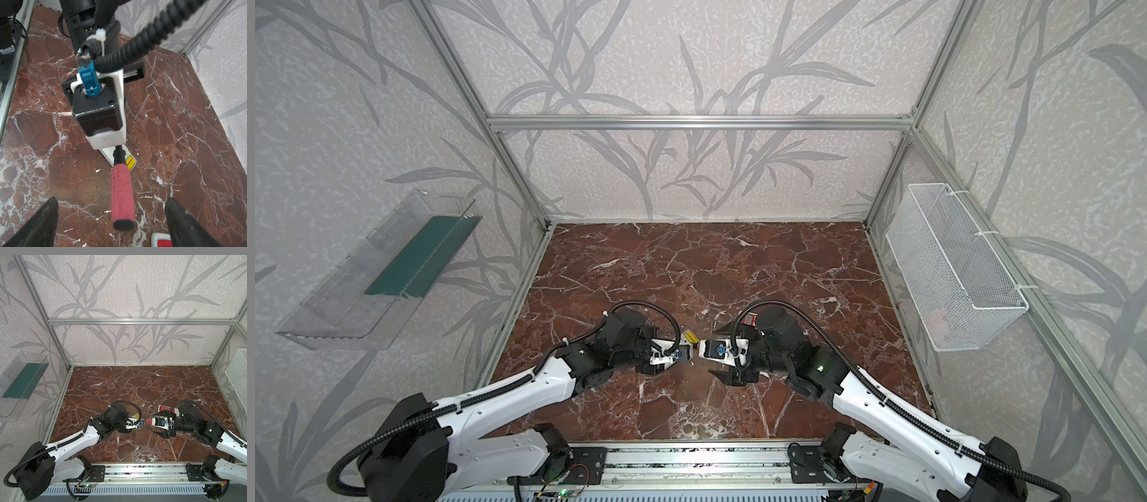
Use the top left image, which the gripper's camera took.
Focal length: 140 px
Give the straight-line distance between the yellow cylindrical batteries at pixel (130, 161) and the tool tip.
About 23.5 cm
